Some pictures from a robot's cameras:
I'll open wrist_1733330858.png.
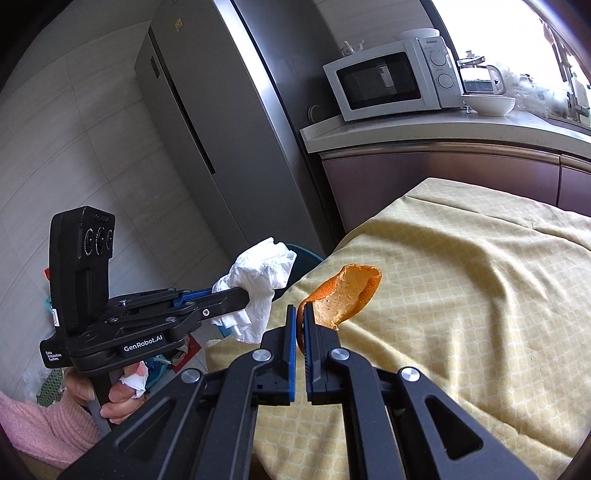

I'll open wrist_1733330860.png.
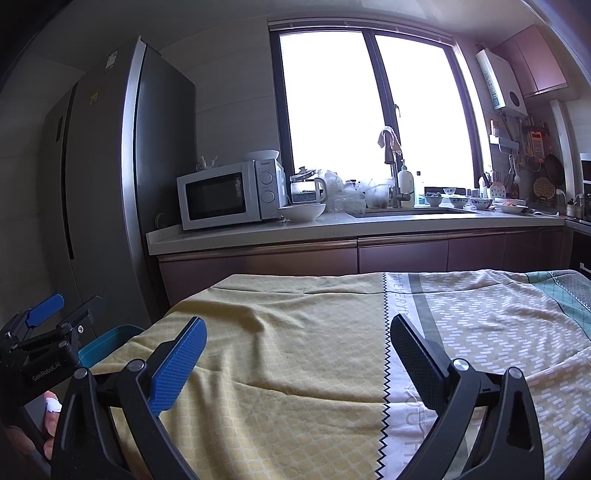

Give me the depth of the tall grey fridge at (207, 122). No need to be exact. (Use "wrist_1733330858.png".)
It's roughly 75cm from the lens.
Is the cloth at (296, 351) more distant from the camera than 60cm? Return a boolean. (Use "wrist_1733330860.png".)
false
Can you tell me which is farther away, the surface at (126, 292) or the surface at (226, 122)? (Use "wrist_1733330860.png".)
That's the surface at (226, 122).
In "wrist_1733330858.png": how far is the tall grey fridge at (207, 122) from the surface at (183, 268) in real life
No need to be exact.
~98cm
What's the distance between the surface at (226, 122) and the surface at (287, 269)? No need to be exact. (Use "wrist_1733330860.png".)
About 100cm apart.
